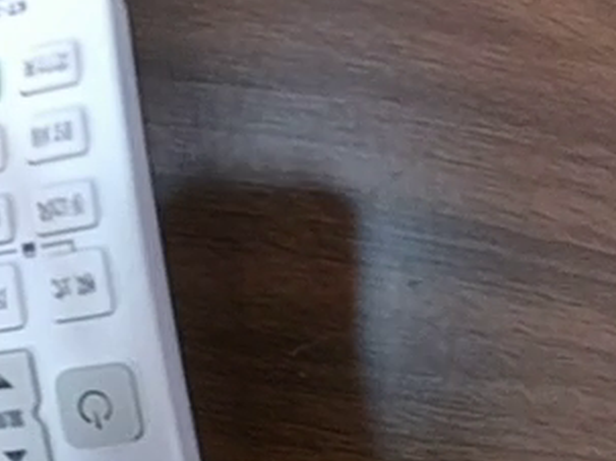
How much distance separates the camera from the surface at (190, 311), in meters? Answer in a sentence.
The estimated depth of the surface at (190, 311) from the camera is 0.117 meters.
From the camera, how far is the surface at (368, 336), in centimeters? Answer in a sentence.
The camera sees the surface at (368, 336) at a depth of 11.8 centimeters.
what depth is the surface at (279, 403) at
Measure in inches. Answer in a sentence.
The surface at (279, 403) appears at a camera distance of 4.6 inches.
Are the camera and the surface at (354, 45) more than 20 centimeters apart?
no
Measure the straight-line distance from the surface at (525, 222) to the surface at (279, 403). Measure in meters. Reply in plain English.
Straight-line distance, the surface at (525, 222) to the surface at (279, 403): 0.054 meters.
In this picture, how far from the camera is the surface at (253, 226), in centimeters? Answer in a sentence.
From where the picture was taken, the surface at (253, 226) is about 11.8 centimeters away.
